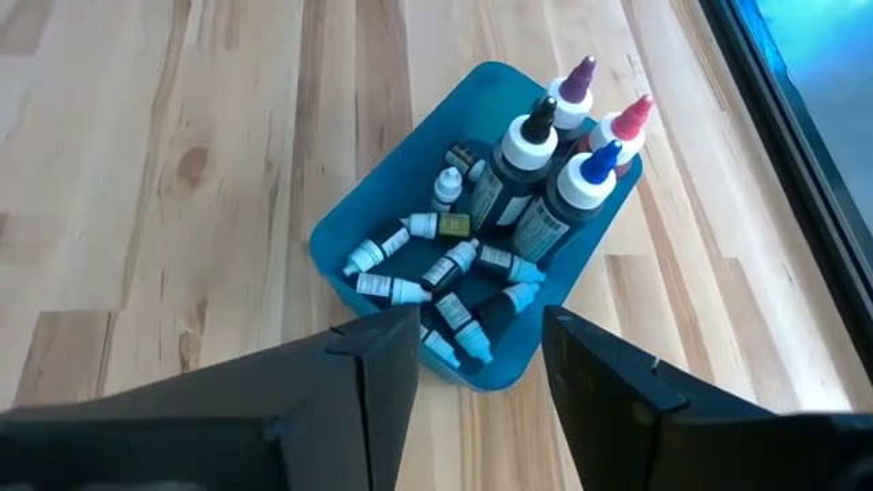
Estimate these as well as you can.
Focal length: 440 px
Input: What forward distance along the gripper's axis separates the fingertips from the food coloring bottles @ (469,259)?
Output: 0.166 meters
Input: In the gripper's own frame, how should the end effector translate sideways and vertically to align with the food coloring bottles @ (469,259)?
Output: right 0.005 meters, down 0.052 meters
